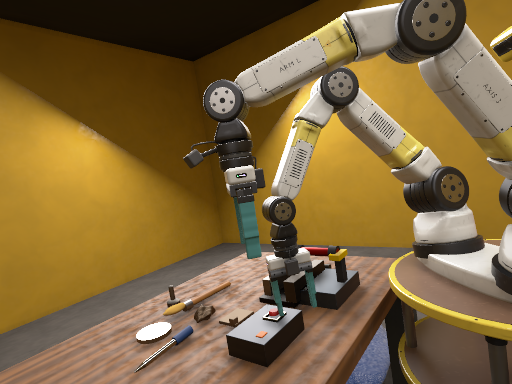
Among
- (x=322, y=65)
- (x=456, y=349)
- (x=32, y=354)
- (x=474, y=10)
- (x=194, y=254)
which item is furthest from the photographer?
(x=194, y=254)

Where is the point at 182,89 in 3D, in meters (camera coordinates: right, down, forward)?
(-1.210, -1.687, 5.264)

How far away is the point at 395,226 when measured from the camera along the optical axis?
391.6 centimetres

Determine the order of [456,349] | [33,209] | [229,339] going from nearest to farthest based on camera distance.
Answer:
[229,339]
[456,349]
[33,209]

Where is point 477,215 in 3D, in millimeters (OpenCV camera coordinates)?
(2352, 250, 3396)

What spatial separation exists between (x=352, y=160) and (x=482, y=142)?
3645 millimetres

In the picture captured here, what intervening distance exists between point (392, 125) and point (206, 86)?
16.400 ft

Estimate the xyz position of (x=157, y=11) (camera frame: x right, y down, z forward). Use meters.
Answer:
(-1.144, -2.097, 3.714)

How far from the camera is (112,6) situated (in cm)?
347.1

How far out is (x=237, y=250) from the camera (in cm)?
502.2

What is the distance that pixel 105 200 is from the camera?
410.4cm

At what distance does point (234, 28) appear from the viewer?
176.02 inches

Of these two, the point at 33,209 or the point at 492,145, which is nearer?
the point at 492,145

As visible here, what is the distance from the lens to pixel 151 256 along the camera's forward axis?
179.84 inches

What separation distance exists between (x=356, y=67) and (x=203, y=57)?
8.718 feet

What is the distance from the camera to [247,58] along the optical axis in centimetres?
482.9

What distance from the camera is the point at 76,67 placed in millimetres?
3946

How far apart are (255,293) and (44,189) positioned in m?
3.383

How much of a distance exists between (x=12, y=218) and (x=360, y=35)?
3924 mm

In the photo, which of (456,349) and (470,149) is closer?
(456,349)

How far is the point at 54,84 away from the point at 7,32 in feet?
2.052

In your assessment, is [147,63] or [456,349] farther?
[147,63]

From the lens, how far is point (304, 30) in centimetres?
422.6
